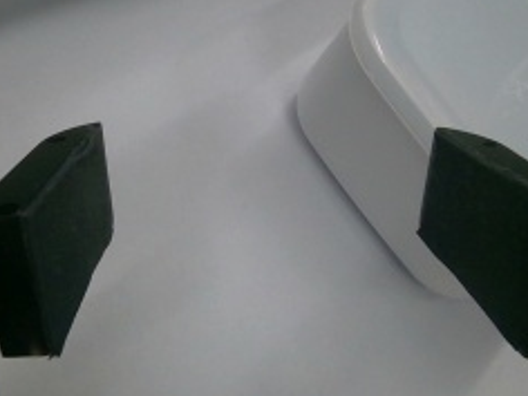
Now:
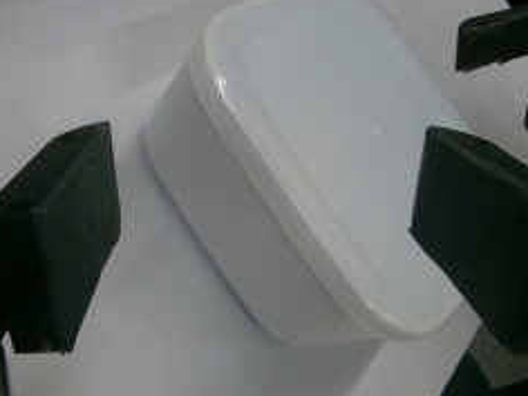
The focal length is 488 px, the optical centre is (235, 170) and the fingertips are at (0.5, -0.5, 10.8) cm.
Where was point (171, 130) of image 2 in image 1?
[325, 96]
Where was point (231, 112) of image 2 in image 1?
[390, 72]
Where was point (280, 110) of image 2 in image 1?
[436, 71]
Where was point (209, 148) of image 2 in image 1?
[367, 111]
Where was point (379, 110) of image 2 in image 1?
out of view
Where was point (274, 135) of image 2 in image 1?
[432, 94]
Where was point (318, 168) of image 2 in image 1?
[477, 124]
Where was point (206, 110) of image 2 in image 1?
[365, 73]
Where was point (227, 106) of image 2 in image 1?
[386, 67]
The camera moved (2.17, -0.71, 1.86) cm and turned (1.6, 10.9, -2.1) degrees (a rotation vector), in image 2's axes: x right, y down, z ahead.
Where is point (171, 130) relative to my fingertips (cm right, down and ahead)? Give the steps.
In image 1: (325, 96)
Lens distortion: small
With the camera's turn undone = (325, 96) rotated by (-1.6, -10.9, 2.1) degrees = (233, 113)
Shift in x = 233 - 171 = 62 px
Pixels from centre = 233 - 235 = -2 px
Depth = (focal length * move right - pixels from centre * move ahead) / shift = (488 * 2.17 - (-2) * 1.86) / 62 = (1058.96 - (-3.72)) / 62 = 1062.68 / 62 = 17.1 cm
Right of the camera = (x - centre x) * depth / focal length = (171 - 235) * 17.1 / 488 = -2.2 cm
Down from the camera = (y - centre y) * depth / focal length = (130 - 170) * 17.1 / 488 = -1.4 cm
From the fingertips = (right, down, depth) - fingertips = (-2.2, -1.4, 17.1) - (0.5, -0.5, 10.8) = (-2.7, -0.9, 6.3) cm
Is that point where the fingertips would close? no
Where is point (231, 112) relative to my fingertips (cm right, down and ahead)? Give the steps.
In image 1: (390, 72)
Lens distortion: small
With the camera's turn undone = (390, 72) rotated by (-1.6, -10.9, 2.1) degrees = (295, 94)
Shift in x = 295 - 231 = 64 px
Pixels from centre = 295 - 235 = 60 px
Depth = (focal length * move right - pixels from centre * move ahead) / shift = (488 * 2.17 - 60 * 1.86) / 64 = (1058.96 - 111.6) / 64 = 947.36 / 64 = 14.8 cm
Right of the camera = (x - centre x) * depth / focal length = (231 - 235) * 14.8 / 488 = -0.1 cm
Down from the camera = (y - centre y) * depth / focal length = (112 - 170) * 14.8 / 488 = -1.8 cm
From the fingertips = (right, down, depth) - fingertips = (-0.1, -1.8, 14.8) - (0.5, -0.5, 10.8) = (-0.6, -1.3, 4.0) cm
Is that point where the fingertips would close? no
